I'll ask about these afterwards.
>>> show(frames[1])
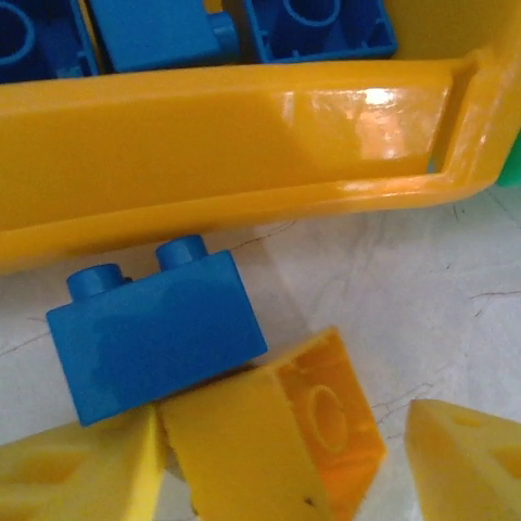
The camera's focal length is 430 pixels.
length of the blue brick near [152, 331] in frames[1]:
0.03 m
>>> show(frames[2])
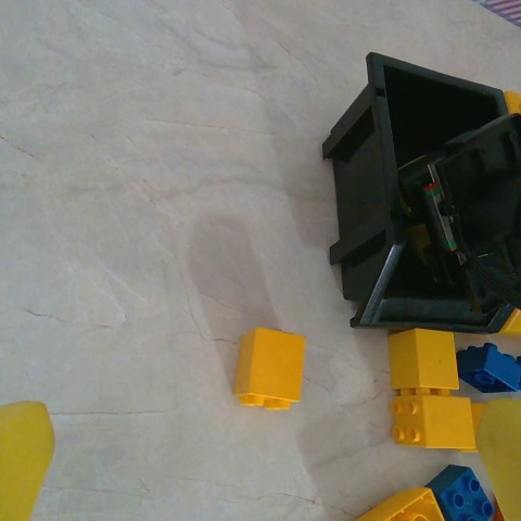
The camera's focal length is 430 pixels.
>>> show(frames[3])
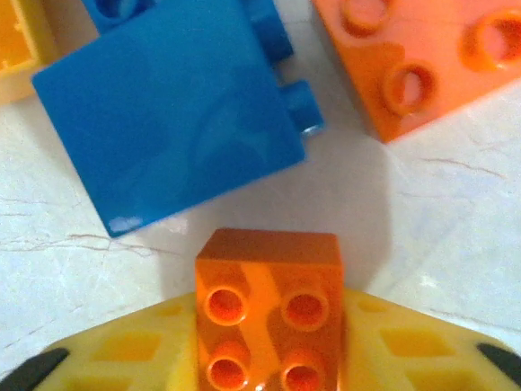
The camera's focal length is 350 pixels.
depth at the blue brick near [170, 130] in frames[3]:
0.06 m
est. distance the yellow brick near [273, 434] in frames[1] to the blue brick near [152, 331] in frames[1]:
0.03 m
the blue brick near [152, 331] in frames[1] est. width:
0.02 m
